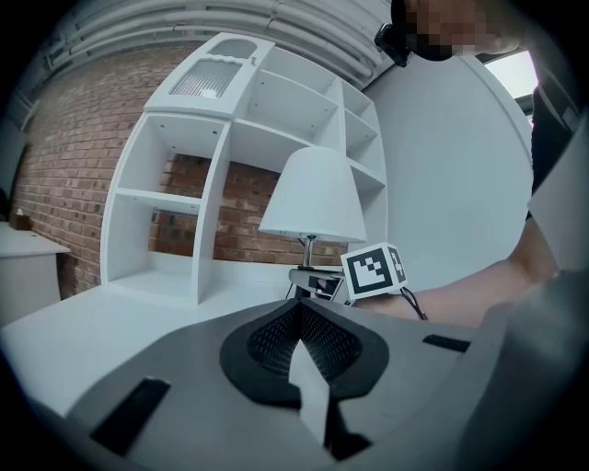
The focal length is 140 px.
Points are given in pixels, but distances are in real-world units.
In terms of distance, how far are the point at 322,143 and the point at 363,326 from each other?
724mm

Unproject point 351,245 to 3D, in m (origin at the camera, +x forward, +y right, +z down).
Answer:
(0.758, 0.319, 0.068)

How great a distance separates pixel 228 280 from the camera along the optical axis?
49.6 cm

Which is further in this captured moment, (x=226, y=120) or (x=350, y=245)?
(x=350, y=245)

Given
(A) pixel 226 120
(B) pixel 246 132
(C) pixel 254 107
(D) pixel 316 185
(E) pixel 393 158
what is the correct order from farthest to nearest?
(E) pixel 393 158 → (C) pixel 254 107 → (B) pixel 246 132 → (A) pixel 226 120 → (D) pixel 316 185

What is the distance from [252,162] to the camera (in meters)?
0.542

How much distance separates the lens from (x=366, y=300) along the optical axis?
0.569 feet

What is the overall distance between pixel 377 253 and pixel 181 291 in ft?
1.539

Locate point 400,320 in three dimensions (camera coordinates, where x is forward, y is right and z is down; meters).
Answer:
(0.063, 0.064, 0.053)

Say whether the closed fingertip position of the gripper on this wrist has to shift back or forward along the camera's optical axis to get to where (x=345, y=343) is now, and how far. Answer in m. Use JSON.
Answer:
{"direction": "back", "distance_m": 0.050}

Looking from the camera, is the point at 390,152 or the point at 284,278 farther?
the point at 390,152

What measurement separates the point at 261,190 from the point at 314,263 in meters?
0.471

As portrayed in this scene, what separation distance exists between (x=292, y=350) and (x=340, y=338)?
0.169ft

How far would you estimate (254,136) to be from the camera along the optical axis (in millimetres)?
380

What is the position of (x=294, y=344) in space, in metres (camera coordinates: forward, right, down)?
(0.095, 0.000, 0.090)

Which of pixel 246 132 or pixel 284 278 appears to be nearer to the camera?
pixel 246 132

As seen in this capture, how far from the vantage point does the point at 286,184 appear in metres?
0.222

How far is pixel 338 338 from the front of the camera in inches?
2.57

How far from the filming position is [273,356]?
0.070m

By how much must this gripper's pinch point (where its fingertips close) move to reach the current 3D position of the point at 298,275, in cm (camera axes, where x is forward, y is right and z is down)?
(14.5, -0.1, 2.6)

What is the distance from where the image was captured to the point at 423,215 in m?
0.654

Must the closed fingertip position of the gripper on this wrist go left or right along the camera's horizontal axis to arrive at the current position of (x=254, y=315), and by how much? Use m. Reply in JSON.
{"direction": "left", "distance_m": 0.034}

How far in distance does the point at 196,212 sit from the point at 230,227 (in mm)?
190

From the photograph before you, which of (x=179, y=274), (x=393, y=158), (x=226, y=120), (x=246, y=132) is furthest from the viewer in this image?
(x=393, y=158)

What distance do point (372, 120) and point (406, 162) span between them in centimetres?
38.5

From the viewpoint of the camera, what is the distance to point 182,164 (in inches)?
19.32

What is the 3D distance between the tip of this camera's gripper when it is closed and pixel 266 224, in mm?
136
